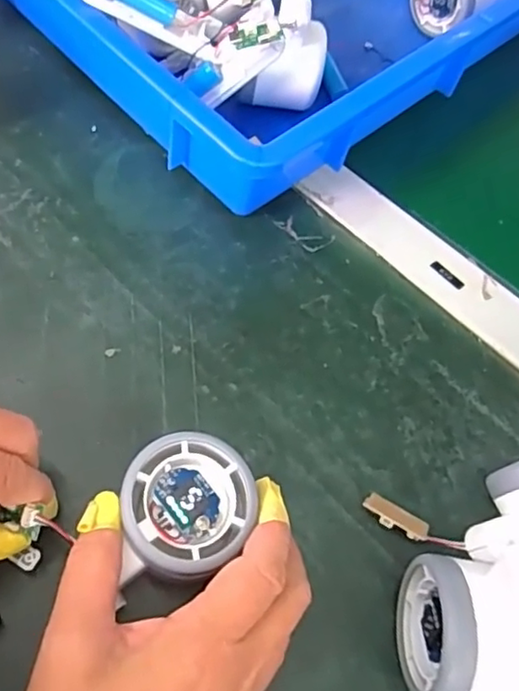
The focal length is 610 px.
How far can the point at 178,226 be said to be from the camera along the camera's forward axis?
384 mm

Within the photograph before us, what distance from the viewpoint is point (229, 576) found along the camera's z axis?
9.66 inches

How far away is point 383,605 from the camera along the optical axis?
309 millimetres

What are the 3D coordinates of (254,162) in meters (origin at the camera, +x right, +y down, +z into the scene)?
(-0.004, -0.100, 0.321)

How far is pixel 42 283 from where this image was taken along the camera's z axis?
351 mm

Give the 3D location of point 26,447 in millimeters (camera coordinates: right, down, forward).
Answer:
(-105, 44, 266)

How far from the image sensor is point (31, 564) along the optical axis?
0.28 metres

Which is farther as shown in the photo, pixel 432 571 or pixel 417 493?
pixel 417 493

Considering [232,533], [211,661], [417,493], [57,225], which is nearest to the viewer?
[211,661]

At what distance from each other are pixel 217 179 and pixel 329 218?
3.29 inches

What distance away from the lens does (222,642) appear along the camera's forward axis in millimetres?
231

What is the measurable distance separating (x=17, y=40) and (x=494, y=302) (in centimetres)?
39.1

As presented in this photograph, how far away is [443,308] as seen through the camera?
0.39m

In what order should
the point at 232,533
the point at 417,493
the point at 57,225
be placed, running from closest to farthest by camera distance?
1. the point at 232,533
2. the point at 417,493
3. the point at 57,225

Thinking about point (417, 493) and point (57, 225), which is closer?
point (417, 493)

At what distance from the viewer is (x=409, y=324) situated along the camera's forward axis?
38.2 cm

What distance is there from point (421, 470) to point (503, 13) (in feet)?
1.02

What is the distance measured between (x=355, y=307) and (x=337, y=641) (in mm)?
181

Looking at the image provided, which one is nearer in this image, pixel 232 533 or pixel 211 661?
pixel 211 661

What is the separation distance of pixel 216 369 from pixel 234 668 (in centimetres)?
15.7

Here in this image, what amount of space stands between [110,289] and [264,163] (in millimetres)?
118

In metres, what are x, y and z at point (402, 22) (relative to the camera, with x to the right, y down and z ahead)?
(0.117, -0.274, 0.502)

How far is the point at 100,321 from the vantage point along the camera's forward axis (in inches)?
13.71
